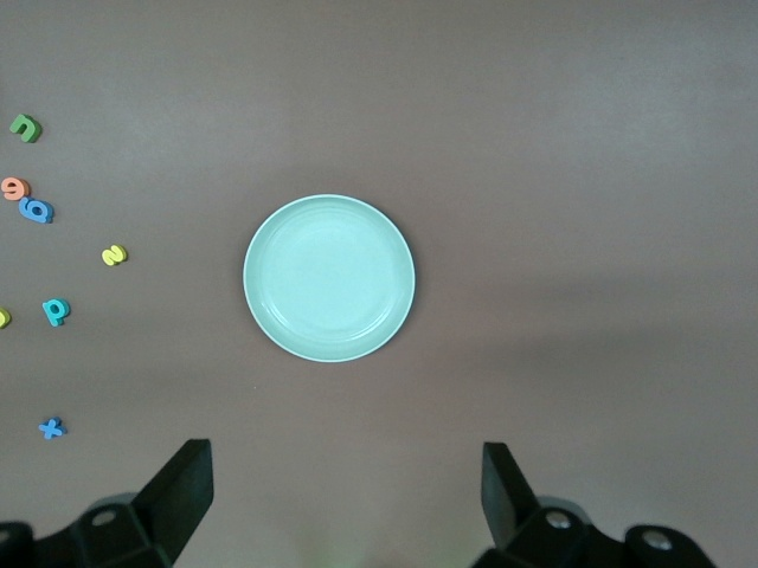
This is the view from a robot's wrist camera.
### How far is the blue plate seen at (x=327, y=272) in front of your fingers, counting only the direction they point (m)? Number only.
0.393

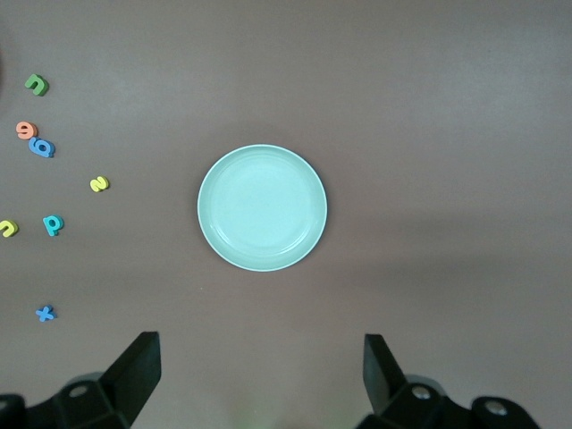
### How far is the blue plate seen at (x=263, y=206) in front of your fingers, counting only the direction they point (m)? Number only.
0.393

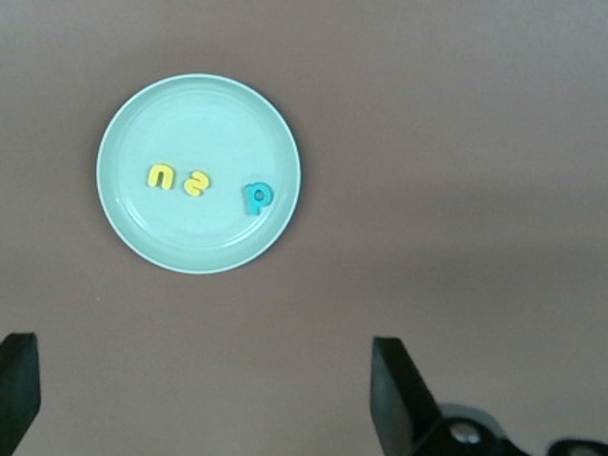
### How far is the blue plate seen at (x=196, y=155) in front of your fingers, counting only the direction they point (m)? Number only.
0.409

